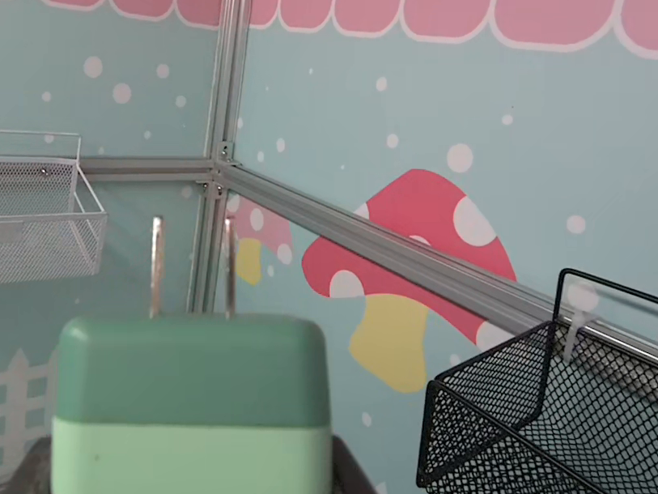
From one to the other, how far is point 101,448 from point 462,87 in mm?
557

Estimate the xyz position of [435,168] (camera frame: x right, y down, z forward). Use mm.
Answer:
(103, -82, 611)

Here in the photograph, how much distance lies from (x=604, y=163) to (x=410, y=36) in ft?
0.740

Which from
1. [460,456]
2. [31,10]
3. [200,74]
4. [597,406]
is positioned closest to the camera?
[460,456]

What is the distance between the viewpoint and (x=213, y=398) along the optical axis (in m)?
0.080

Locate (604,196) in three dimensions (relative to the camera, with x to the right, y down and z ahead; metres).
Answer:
(0.212, -0.044, 0.509)

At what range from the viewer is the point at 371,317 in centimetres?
69.3

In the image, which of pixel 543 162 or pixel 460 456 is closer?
pixel 460 456

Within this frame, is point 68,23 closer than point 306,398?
No

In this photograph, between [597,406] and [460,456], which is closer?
[460,456]

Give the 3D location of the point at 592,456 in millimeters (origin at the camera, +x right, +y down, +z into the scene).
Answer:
(193, 147, 516)

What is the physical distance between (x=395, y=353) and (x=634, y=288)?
0.248m

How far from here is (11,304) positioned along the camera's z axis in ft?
2.336

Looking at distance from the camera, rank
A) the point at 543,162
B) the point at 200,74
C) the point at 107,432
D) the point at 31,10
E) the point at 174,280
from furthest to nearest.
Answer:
the point at 174,280
the point at 200,74
the point at 31,10
the point at 543,162
the point at 107,432

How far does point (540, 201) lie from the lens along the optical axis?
54.4cm

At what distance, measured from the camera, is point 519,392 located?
1.634 ft

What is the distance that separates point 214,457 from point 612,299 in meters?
0.473

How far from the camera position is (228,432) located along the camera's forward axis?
0.080 metres

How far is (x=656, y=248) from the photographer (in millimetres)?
489

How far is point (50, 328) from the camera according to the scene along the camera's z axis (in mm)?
767

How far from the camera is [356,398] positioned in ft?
2.363

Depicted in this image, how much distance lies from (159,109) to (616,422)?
2.036 ft

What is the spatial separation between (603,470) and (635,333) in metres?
0.106
